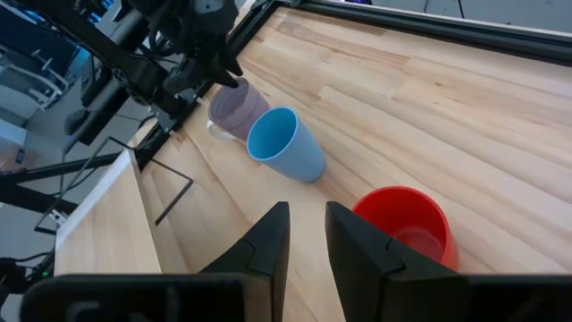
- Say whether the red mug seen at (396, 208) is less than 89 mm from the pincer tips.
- No.
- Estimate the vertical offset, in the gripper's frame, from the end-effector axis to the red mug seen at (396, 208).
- Down 87 mm.
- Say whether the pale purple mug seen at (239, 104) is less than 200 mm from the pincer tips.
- No.
